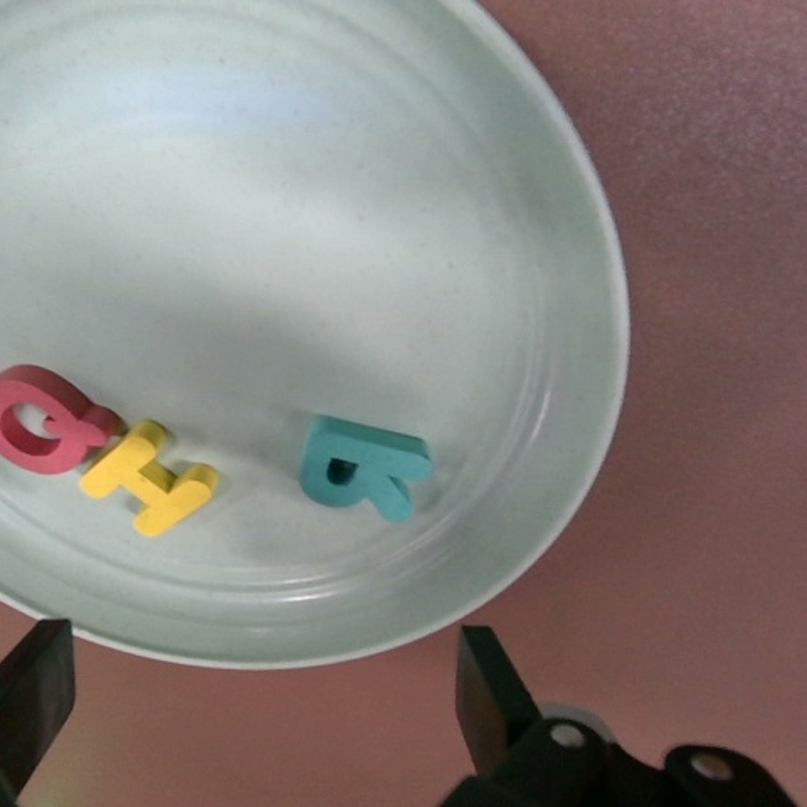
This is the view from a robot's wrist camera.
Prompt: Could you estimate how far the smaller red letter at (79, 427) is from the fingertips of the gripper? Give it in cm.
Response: about 7.9cm

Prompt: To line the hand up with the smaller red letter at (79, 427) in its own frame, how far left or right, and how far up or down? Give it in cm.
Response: left 5.2cm and up 5.6cm

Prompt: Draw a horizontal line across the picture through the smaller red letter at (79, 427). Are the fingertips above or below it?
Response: below

